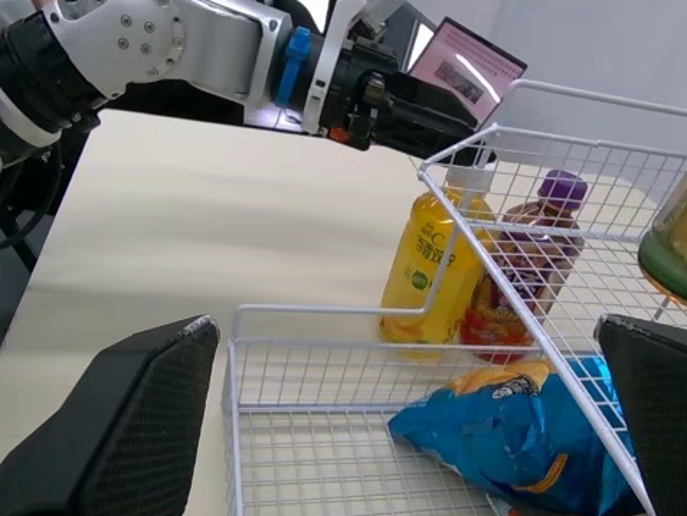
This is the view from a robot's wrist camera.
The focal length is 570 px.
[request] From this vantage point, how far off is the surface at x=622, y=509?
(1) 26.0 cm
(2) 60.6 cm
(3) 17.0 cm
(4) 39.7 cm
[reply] (1) 26.0 cm
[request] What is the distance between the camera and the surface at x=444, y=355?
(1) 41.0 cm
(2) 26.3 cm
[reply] (1) 41.0 cm
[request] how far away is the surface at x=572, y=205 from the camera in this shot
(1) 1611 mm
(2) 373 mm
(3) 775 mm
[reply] (2) 373 mm
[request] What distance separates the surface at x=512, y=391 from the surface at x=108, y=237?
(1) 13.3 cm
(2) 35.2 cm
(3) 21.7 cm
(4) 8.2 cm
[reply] (2) 35.2 cm
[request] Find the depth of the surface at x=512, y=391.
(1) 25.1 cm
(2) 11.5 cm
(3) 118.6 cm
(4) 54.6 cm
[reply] (1) 25.1 cm
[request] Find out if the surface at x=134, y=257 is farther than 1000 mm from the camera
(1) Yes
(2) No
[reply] (2) No
